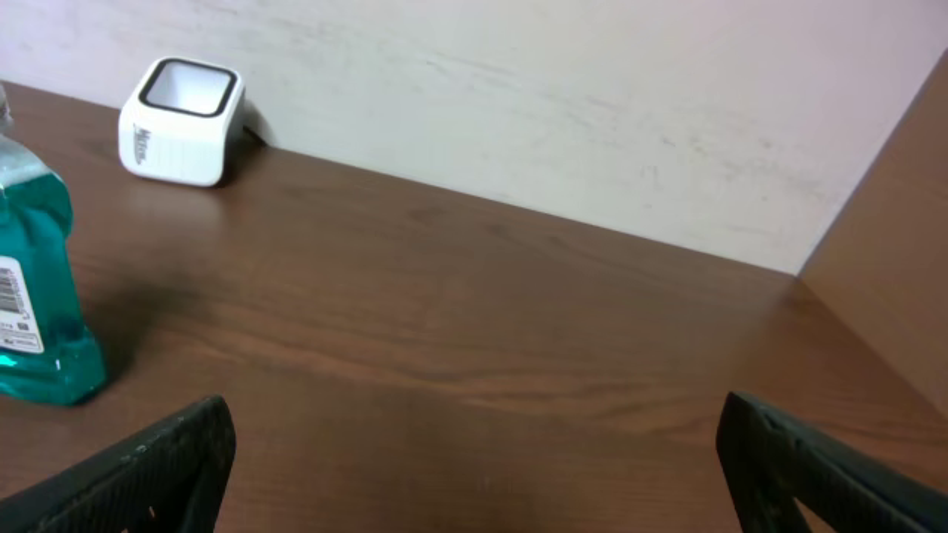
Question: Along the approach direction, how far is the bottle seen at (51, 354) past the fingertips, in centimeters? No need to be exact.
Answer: ~11 cm

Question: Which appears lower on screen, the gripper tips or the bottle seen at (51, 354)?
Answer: the gripper tips

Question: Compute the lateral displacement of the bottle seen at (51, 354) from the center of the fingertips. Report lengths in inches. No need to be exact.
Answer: 8 in to the left

